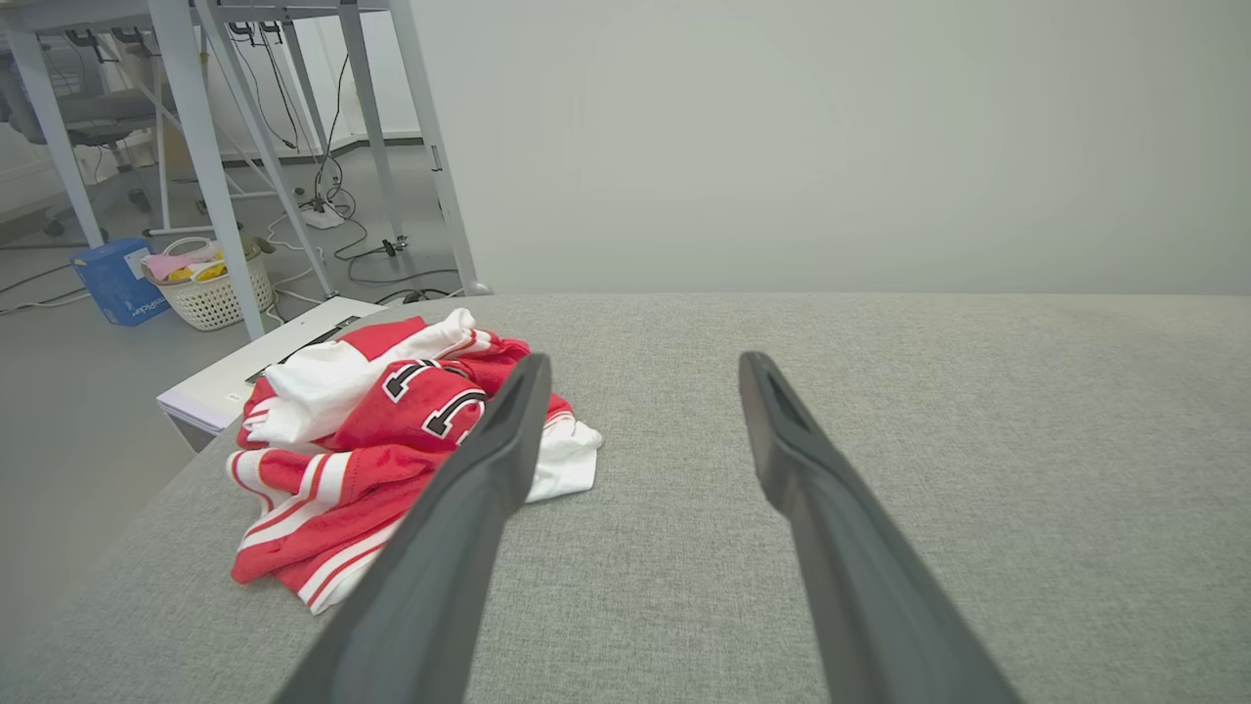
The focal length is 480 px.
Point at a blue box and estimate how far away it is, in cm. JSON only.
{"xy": [128, 296], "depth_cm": 118.8}
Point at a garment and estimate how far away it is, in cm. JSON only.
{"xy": [363, 412], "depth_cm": 25.5}
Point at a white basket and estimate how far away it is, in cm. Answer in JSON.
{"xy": [201, 299], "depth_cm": 112.7}
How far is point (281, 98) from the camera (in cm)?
232.7
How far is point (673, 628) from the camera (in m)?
0.21
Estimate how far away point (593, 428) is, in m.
0.30
